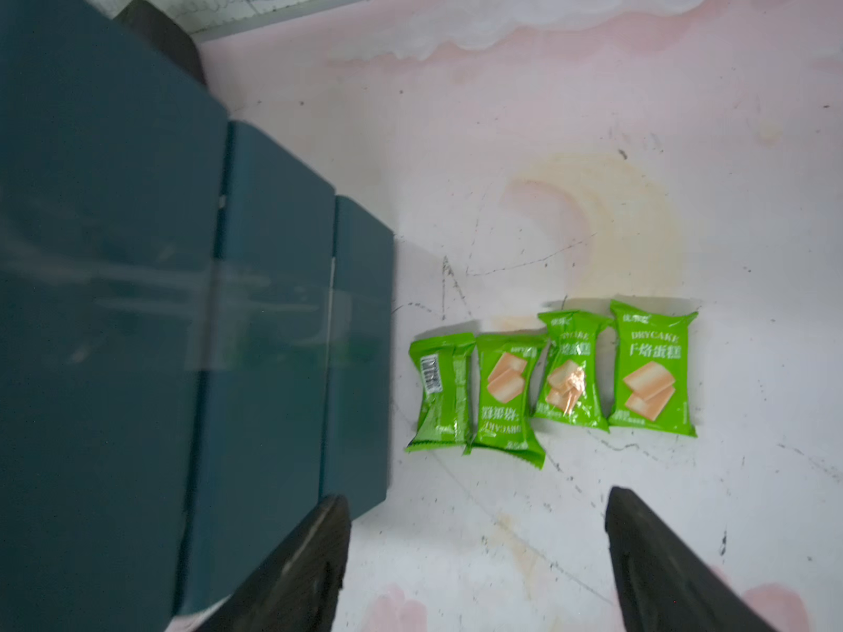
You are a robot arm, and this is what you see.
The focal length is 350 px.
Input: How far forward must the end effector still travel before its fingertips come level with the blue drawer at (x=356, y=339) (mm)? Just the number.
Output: 147
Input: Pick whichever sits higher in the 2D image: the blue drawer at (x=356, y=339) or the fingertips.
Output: The blue drawer at (x=356, y=339)
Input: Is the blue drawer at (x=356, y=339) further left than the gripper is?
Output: Yes
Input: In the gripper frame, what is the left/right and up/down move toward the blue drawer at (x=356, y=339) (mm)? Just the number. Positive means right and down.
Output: [-83, 38]
